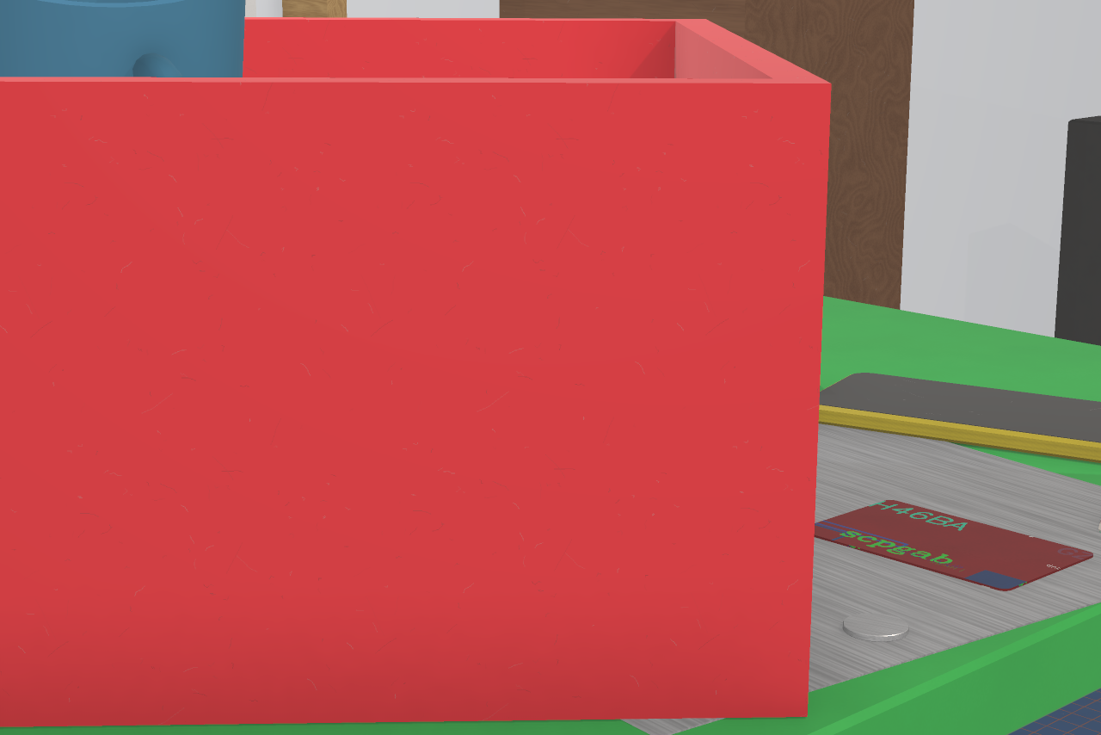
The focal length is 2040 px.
closer to camera: the spot at pixel <744, 704> or the card at <949, 545>?
=> The spot at pixel <744, 704> sits closer.
So how far away from us is the spot at pixel <1088, 81> in this picture?
=> I'd estimate 434 cm.
Say whether the spot at pixel <822, 444> sits closer to the lens than the spot at pixel <549, 81> does.
=> No
Estimate the real-world distance between the card at <949, 545> and the spot at pixel <821, 265>.
=> About 20 cm apart.
Which of the spot at pixel <821, 265> and the spot at pixel <994, 529> is the camera farther from?
=> the spot at pixel <994, 529>
Please tell me the depth of the spot at pixel <265, 362> as seen from the camera.
=> Its depth is about 52 cm.
